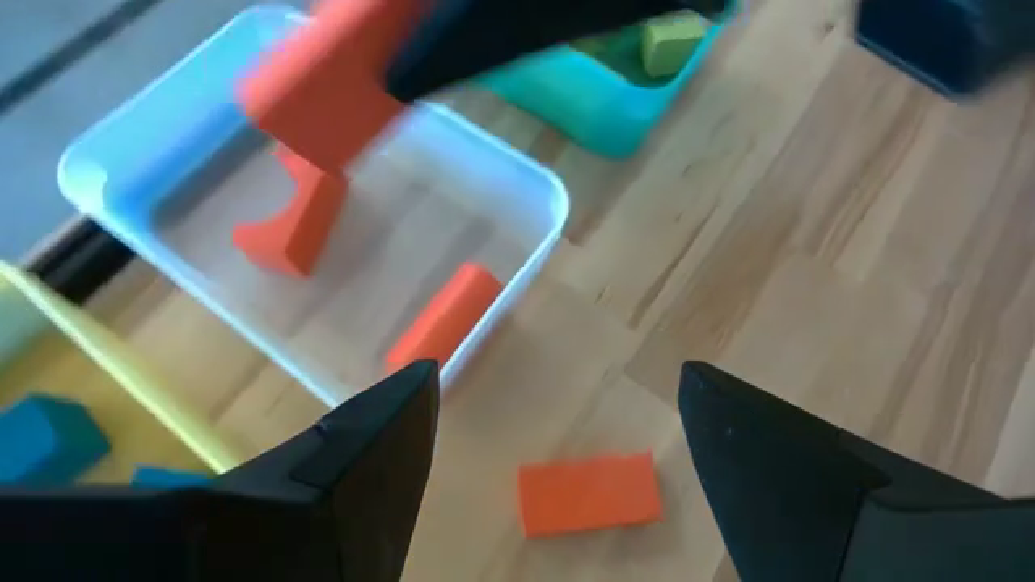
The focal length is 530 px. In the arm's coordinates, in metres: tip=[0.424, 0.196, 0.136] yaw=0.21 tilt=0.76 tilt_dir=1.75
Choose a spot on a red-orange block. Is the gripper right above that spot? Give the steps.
Red-orange block: at (591, 492)
Spot straight below the gripper: (535, 461)
Gap right in the image ≈ 0.024 m
Gap up in the image ≈ -0.014 m
Image right, in the arm's axes = (cos(yaw), sin(yaw)) = (cos(0.21), sin(0.21)) = (0.978, 0.208)
Image up, in the arm's axes = (-sin(yaw), cos(yaw)) = (-0.208, 0.978)
Move = gap right * image right + gap up * image up = 0.024 * (0.978, 0.208) + (-0.014) * (-0.208, 0.978) = (0.026, -0.009) m
New position = tip + move = (0.424, 0.196) + (0.026, -0.009) = (0.450, 0.187) m
Distance to move = sqrt(0.026^2 + (-0.009)^2) = 0.028 m
Lined up (within 0.02 m)? 0.028 >= 0.02, so no
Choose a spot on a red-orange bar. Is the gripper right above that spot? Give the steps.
Red-orange bar: at (440, 320)
Spot straight below the gripper: (535, 461)
Gap right in the image ≈ -0.043 m
Gap up in the image ≈ 0.057 m
Image right, in the arm's axes = (cos(yaw), sin(yaw)) = (cos(0.21), sin(0.21)) = (0.978, 0.208)
Image up, in the arm's axes = (-sin(yaw), cos(yaw)) = (-0.208, 0.978)
Move = gap right * image right + gap up * image up = -0.043 * (0.978, 0.208) + 0.057 * (-0.208, 0.978) = (-0.054, 0.047) m
New position = tip + move = (0.424, 0.196) + (-0.054, 0.047) = (0.370, 0.243) m
Distance to move = sqrt((-0.054)^2 + 0.047^2) = 0.072 m
Lined up (within 0.02 m)? 0.072 >= 0.02, so no
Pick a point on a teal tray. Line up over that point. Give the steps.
Teal tray: at (591, 104)
Spot straight below the gripper: (535, 461)
Gap right in the image ≈ 0.028 m
Gap up in the image ≈ 0.172 m
Image right, in the arm's axes = (cos(yaw), sin(yaw)) = (cos(0.21), sin(0.21)) = (0.978, 0.208)
Image up, in the arm's axes = (-sin(yaw), cos(yaw)) = (-0.208, 0.978)
Move = gap right * image right + gap up * image up = 0.028 * (0.978, 0.208) + 0.172 * (-0.208, 0.978) = (-0.008, 0.174) m
New position = tip + move = (0.424, 0.196) + (-0.008, 0.174) = (0.416, 0.370) m
Distance to move = sqrt((-0.008)^2 + 0.174^2) = 0.174 m
Lined up already (within 0.02 m)? 0.174 >= 0.02, so no
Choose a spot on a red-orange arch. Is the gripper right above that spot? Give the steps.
Red-orange arch: at (293, 228)
Spot straight below the gripper: (535, 461)
Gap right in the image ≈ -0.114 m
Gap up in the image ≈ 0.100 m
Image right, in the arm's axes = (cos(yaw), sin(yaw)) = (cos(0.21), sin(0.21)) = (0.978, 0.208)
Image up, in the arm's axes = (-sin(yaw), cos(yaw)) = (-0.208, 0.978)
Move = gap right * image right + gap up * image up = -0.114 * (0.978, 0.208) + 0.100 * (-0.208, 0.978) = (-0.132, 0.074) m
New position = tip + move = (0.424, 0.196) + (-0.132, 0.074) = (0.292, 0.270) m
Distance to move = sqrt((-0.132)^2 + 0.074^2) = 0.151 m
Lined up (within 0.02 m)? 0.151 >= 0.02, so no
